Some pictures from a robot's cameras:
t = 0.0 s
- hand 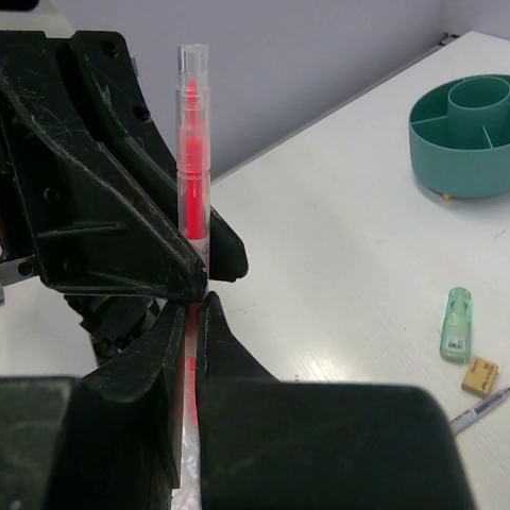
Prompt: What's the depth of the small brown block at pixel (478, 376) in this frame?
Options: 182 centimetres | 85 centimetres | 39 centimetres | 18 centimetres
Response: 39 centimetres

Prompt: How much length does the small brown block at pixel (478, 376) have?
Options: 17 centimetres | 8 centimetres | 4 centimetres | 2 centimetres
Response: 4 centimetres

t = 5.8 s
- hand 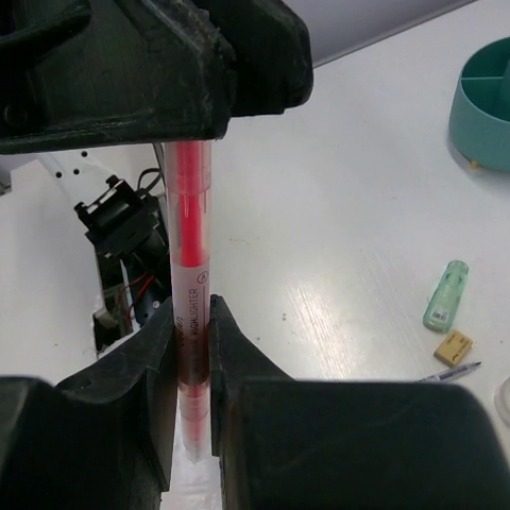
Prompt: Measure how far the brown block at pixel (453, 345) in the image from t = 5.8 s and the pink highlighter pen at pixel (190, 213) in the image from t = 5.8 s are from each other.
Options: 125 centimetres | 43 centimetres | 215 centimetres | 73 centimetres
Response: 43 centimetres

